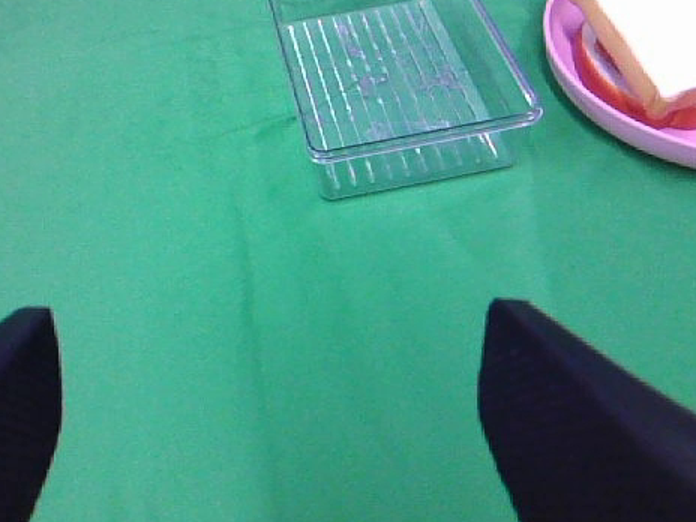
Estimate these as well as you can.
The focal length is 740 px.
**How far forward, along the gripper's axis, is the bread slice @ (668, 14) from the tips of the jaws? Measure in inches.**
13.8 in ahead.

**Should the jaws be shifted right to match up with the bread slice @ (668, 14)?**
Yes.

